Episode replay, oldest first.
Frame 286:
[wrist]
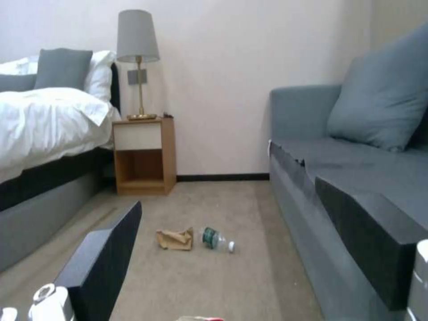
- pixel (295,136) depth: 1.61 meters
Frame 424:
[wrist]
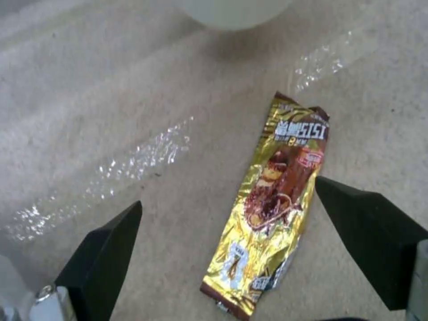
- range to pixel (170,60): 0.37 meters
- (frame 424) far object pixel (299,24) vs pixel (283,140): pixel (299,24)
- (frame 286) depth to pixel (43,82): 1.54 meters
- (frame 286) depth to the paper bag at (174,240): 1.00 meters
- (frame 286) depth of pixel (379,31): 1.55 meters
